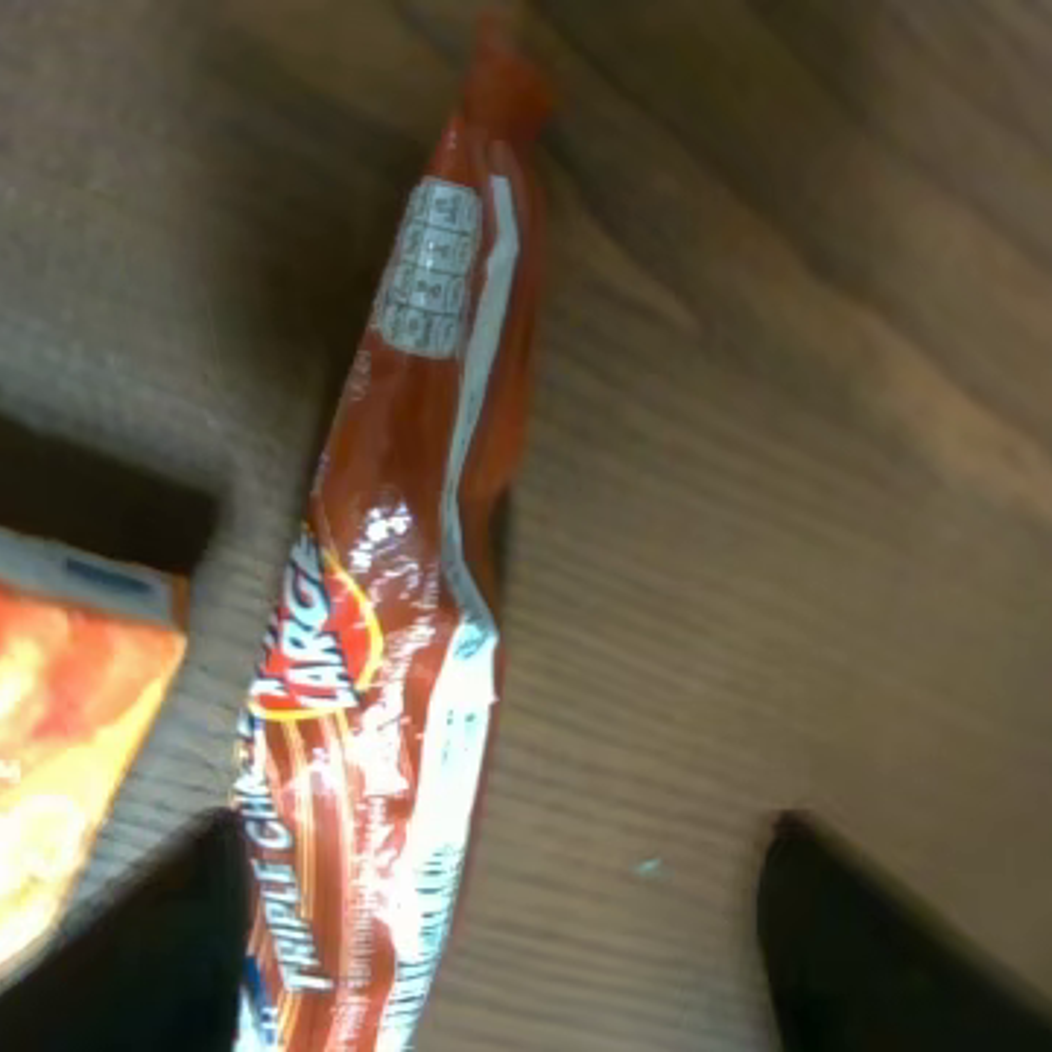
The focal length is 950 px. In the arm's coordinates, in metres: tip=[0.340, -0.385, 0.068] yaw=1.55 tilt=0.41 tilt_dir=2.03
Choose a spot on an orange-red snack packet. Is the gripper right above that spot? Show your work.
Orange-red snack packet: at (375, 691)
Spot straight below the gripper: (398, 723)
Offset right in the image ≈ -0.002 m
Offset up in the image ≈ 0.005 m
Image right, in the arm's axes = (cos(yaw), sin(yaw)) = (cos(1.55), sin(1.55)) = (0.021, 1.000)
Image up, in the arm's axes = (-sin(yaw), cos(yaw)) = (-1.000, 0.021)
Move = offset right * image right + offset up * image up = -0.002 * (0.021, 1.000) + 0.005 * (-1.000, 0.021) = (-0.005, -0.002) m
Goal = tip + move = (0.340, -0.385) + (-0.005, -0.002) = (0.335, -0.387) m
Distance to move = sqrt((-0.005)^2 + (-0.002)^2) = 0.005 m
Lined up (within 0.02 m)? 0.005 < 0.02, so yes
